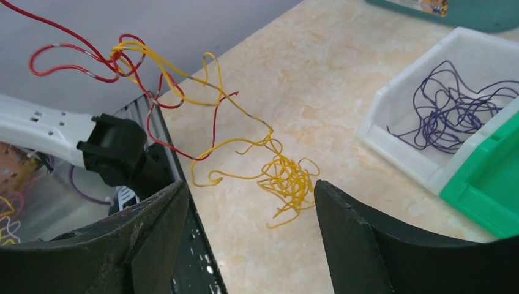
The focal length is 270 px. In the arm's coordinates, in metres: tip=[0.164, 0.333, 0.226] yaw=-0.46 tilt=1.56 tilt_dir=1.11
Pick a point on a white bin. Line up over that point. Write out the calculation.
White bin: pixel (481, 53)
Where the gripper would land: (318, 277)
Offset right in the image ≈ 0.243 m
Offset up in the image ≈ 0.210 m
Image right, in the arm's axes = (cos(yaw), sin(yaw)) = (cos(-0.46), sin(-0.46)) = (0.896, -0.444)
Image up, in the arm's axes = (-sin(yaw), cos(yaw)) = (0.444, 0.896)
Move = offset right × image right + offset up × image up = 0.243 × (0.896, -0.444) + 0.210 × (0.444, 0.896) = (0.311, 0.080) m
Target = tip + move = (0.164, 0.333) + (0.311, 0.080) = (0.475, 0.413) m
Length of the move = √(0.311² + 0.080²) = 0.321 m
Lined up to begin with (within 0.02 m)? 0.321 ≥ 0.02, so no
